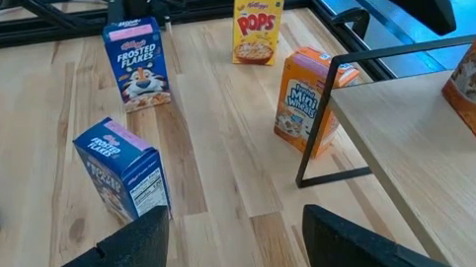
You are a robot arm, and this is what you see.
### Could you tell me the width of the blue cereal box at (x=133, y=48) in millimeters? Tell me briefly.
70 mm

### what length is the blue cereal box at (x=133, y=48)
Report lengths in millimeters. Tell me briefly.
Around 126 mm long.

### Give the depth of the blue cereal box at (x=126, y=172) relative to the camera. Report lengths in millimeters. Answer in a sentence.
It's 270 mm away.

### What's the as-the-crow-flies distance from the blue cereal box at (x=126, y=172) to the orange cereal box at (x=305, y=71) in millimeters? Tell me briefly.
Roughly 227 mm in a straight line.

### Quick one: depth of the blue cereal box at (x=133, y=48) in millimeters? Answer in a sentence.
The depth is 423 mm.

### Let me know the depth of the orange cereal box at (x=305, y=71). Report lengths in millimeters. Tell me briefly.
Depth: 359 mm.

